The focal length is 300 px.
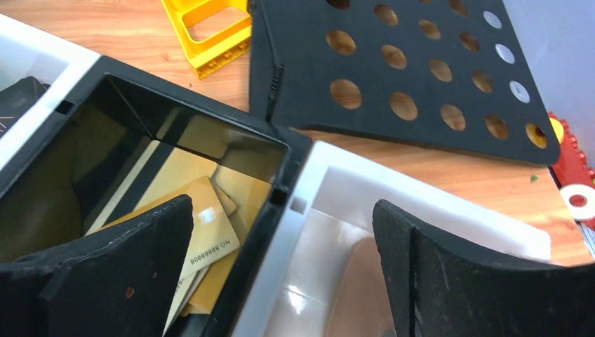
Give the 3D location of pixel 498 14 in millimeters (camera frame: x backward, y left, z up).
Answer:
(-294, -201, 150)

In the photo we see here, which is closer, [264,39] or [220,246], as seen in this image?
[264,39]

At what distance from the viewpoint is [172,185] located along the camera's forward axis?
0.652 feet

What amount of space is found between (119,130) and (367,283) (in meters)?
0.177

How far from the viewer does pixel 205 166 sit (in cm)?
20.5

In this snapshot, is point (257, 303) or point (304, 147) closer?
point (257, 303)

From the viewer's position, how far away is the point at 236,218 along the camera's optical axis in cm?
19.3

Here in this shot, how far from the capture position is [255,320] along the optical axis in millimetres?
115

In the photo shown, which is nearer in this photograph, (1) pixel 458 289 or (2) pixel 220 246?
(1) pixel 458 289

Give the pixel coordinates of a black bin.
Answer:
(277, 168)

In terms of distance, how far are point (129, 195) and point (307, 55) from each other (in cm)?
14.5

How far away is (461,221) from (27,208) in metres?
0.204

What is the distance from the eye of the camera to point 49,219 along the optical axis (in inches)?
6.16

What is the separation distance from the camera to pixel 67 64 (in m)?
0.160

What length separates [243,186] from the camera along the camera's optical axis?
0.203 meters

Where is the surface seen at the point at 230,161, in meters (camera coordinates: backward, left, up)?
(-0.195, 0.041, 0.003)

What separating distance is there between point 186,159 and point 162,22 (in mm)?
148

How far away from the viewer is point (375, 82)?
0.646 feet
